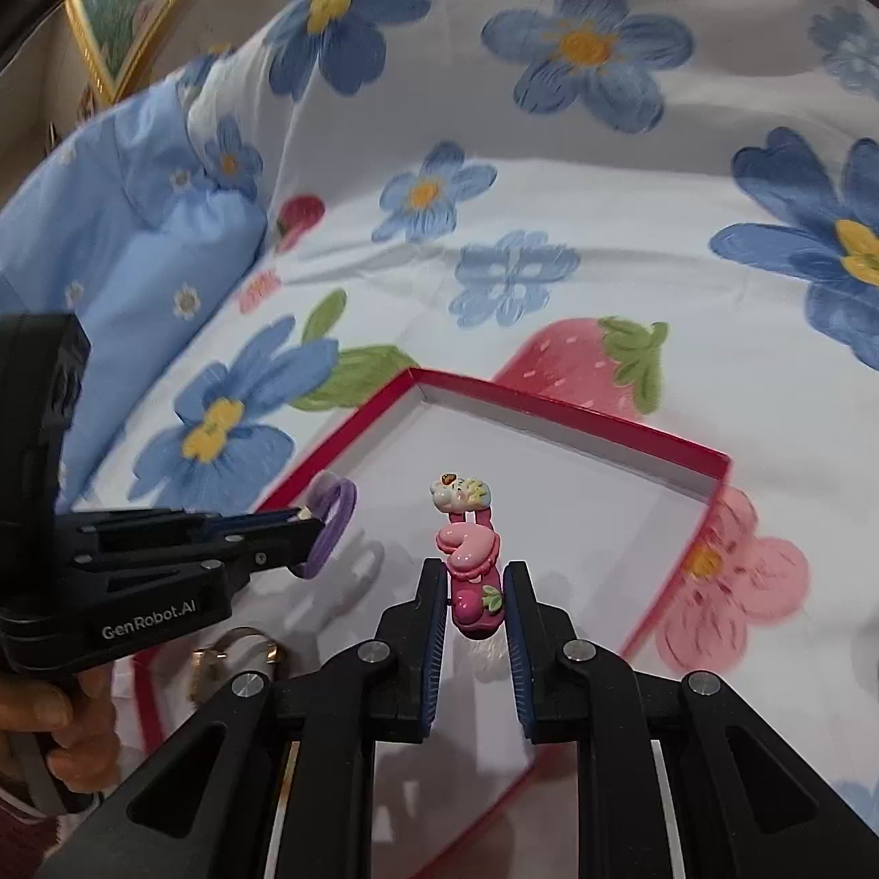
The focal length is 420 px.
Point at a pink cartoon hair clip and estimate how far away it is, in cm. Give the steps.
Position in the image: (470, 544)
Endpoints: (445, 560), (500, 548)
Size in pixels = √((500 - 445)² + (560 - 548)²) = 56 px
Actual size ≈ 1.8 cm
Depth = focal length · actual size / size in pixels = 420 · 1.8 / 56 = 13.5 cm
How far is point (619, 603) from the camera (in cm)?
15.0
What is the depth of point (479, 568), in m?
0.127
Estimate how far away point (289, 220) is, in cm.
50.1
